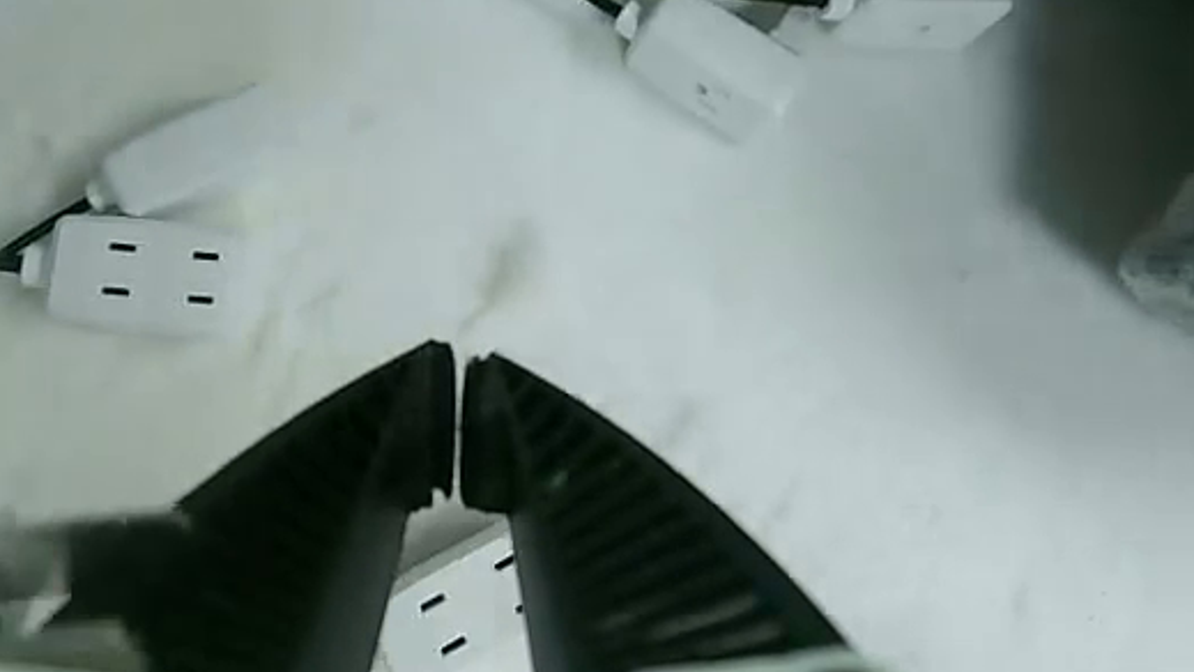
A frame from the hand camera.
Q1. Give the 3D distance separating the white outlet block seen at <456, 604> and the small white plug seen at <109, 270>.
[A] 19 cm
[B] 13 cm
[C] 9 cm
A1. B

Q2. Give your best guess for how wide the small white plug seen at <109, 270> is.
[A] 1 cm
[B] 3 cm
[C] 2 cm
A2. B

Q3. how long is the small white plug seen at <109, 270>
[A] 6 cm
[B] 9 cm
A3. A

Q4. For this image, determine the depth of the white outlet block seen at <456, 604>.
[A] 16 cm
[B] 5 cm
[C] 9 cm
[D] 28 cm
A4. D

